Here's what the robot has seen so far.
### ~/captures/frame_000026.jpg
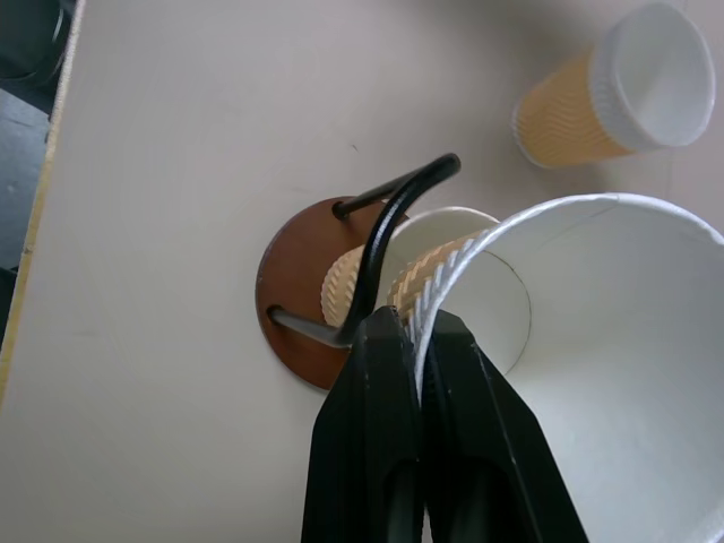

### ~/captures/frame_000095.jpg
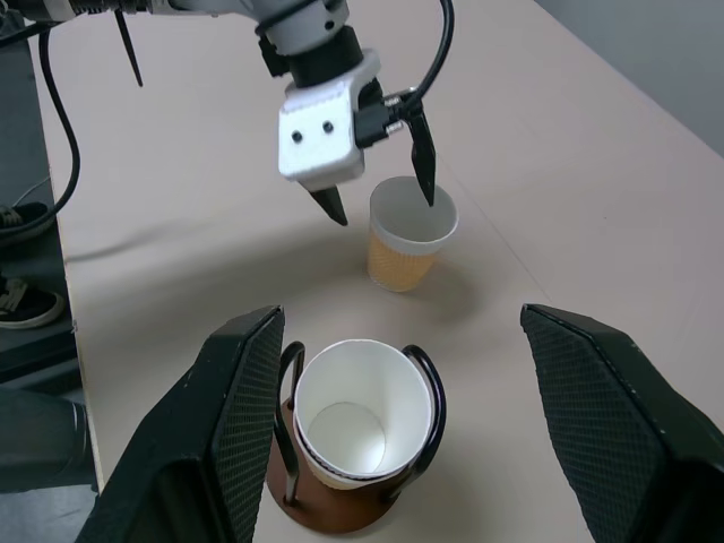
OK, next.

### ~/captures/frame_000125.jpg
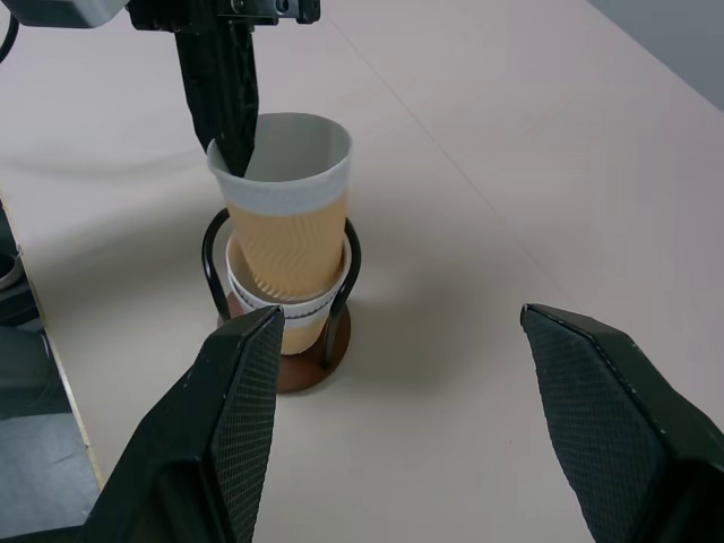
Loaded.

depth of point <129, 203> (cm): 39.7
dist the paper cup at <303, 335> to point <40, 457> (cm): 97.1
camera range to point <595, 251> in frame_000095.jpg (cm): 47.0
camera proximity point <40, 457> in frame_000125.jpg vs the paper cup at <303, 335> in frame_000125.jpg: paper cup at <303, 335> in frame_000125.jpg
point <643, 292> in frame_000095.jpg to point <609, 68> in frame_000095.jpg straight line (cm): 45.2
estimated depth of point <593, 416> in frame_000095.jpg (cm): 7.4
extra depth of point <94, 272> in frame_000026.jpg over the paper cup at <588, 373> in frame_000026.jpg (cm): 8.5
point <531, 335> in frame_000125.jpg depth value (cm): 10.3
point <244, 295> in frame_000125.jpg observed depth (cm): 25.9
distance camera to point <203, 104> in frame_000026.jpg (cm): 23.1
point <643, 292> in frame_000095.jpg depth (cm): 44.5
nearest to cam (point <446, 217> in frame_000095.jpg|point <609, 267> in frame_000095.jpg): point <446, 217> in frame_000095.jpg
